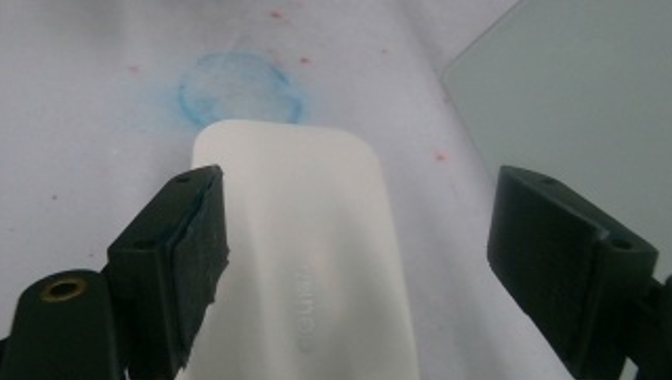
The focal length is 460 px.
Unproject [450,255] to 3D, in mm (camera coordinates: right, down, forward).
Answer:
(42, 24, 169)

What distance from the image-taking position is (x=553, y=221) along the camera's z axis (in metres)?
0.084

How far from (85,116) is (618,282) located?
161 millimetres

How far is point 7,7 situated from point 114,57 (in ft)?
0.150

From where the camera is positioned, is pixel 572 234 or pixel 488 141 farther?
pixel 488 141

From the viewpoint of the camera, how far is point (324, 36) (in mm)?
209

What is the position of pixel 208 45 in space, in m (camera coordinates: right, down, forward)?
(-0.053, -0.060, 0.187)

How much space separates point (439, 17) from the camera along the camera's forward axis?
240mm

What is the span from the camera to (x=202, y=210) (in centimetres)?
8.4

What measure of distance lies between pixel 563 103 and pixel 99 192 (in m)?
0.167

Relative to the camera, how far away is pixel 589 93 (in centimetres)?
16.6

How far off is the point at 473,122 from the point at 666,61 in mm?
70

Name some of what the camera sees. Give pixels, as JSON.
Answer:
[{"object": "white eraser", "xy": [299, 288]}]

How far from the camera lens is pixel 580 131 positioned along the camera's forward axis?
0.168 m

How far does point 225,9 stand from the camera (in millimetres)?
200

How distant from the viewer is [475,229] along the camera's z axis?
178mm

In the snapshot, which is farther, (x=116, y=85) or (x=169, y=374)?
(x=116, y=85)
